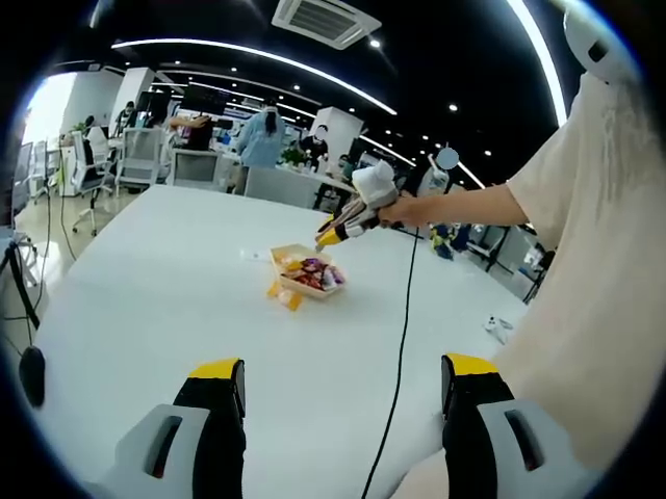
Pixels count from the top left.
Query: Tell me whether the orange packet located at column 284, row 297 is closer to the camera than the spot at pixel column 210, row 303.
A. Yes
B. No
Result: B
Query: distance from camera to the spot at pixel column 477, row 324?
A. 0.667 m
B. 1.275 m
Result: A
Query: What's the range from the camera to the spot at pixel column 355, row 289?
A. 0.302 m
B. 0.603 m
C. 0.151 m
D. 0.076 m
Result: B
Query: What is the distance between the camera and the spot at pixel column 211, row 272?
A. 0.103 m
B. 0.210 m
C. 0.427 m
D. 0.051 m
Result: C
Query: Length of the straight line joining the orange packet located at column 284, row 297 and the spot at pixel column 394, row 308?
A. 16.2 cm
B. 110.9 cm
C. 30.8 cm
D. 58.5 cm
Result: C
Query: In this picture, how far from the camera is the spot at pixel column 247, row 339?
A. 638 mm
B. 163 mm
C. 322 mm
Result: C
